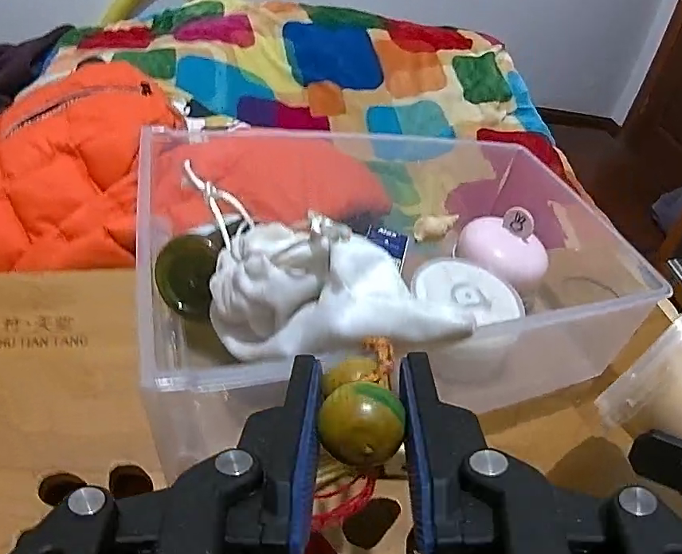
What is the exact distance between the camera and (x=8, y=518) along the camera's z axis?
0.146 meters

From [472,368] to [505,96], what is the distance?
2.174 ft

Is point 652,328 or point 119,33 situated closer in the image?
point 652,328

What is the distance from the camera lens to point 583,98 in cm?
208.9

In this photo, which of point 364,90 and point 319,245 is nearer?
point 319,245

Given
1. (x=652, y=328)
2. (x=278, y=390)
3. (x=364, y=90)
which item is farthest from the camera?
(x=364, y=90)

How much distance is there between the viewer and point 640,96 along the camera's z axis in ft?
6.500

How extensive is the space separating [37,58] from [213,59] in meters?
0.320

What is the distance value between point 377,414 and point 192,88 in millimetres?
643

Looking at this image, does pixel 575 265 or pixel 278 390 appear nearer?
pixel 278 390

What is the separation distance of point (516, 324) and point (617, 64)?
95.68 inches

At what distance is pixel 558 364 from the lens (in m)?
0.223

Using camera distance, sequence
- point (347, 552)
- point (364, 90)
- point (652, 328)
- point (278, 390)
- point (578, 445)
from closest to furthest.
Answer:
point (278, 390)
point (347, 552)
point (578, 445)
point (652, 328)
point (364, 90)

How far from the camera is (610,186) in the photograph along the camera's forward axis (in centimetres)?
182.3

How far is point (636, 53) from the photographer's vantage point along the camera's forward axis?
75.72 inches

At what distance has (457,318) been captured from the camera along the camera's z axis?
154 mm

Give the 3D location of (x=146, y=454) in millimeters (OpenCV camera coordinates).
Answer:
(-82, 76, 186)

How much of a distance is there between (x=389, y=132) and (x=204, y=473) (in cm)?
68.1

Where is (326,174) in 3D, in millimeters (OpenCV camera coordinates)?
(-9, -60, 280)

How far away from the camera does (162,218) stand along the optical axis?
253mm

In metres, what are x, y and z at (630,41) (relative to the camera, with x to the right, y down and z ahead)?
(1.398, -1.126, 1.863)

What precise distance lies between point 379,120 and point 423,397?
2.178ft

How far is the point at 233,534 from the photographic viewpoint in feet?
0.228
